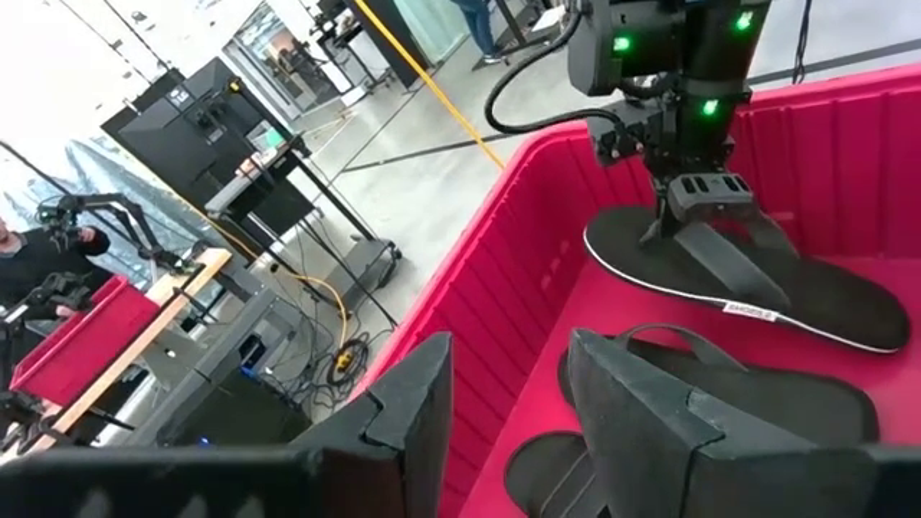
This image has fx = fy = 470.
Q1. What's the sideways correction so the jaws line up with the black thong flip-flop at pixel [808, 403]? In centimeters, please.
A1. right: 29.0

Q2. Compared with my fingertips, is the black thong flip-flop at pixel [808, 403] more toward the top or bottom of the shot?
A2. bottom

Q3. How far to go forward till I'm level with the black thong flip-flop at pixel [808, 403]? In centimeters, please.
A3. 24.2

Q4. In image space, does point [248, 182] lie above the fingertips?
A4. yes

